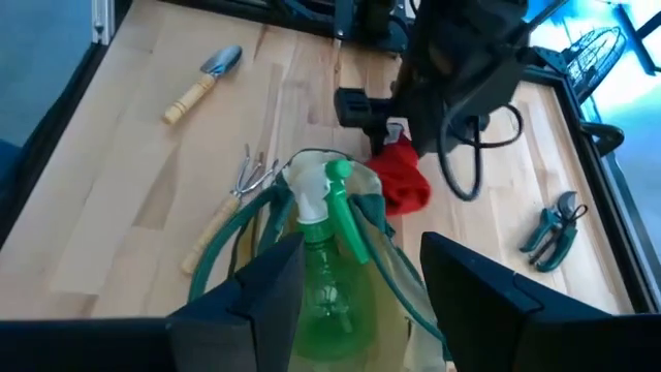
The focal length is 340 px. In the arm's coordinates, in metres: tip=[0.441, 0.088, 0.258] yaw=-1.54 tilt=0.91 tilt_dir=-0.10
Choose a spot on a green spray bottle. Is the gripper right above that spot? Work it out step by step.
Green spray bottle: pixel (329, 279)
Spot straight below the gripper: (315, 320)
Offset right in the picture ≈ 0.009 m
Offset up in the picture ≈ 0.028 m
Picture right, in the arm's axes = (cos(yaw), sin(yaw)) = (cos(-1.54), sin(-1.54)) = (0.031, -1.000)
Picture up, in the arm's axes = (-sin(yaw), cos(yaw)) = (1.000, 0.031)
Move = offset right × picture right + offset up × picture up = 0.009 × (0.031, -1.000) + 0.028 × (1.000, 0.031) = (0.028, -0.008) m
Goal = tip + move = (0.441, 0.088) + (0.028, -0.008) = (0.469, 0.080) m
Distance to move = √(0.028² + (-0.008)²) = 0.029 m
Lined up (within 0.02 m)? 0.029 ≥ 0.02, so no
